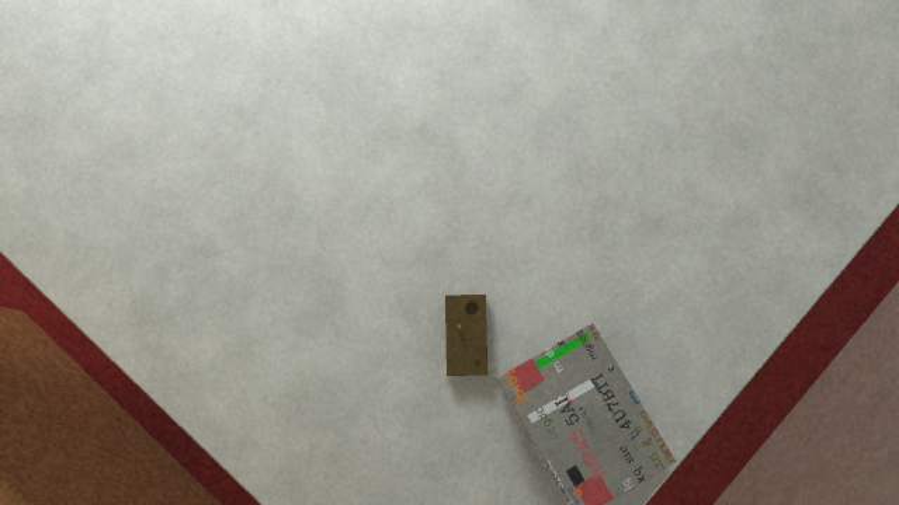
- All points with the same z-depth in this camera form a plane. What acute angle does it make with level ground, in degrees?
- 10 deg
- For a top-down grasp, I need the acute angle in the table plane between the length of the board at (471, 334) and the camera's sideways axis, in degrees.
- 89 deg
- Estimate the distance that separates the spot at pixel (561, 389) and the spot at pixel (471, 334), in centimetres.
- 11.6 cm
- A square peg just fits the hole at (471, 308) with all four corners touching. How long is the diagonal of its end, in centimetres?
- 1.4 cm
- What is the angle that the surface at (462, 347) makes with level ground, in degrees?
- 0 deg
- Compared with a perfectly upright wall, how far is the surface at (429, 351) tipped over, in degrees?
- 90 deg
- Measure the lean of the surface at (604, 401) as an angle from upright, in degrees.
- 90 deg
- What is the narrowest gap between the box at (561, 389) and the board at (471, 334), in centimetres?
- 0.9 cm
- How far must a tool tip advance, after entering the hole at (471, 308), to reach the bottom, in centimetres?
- 0.7 cm
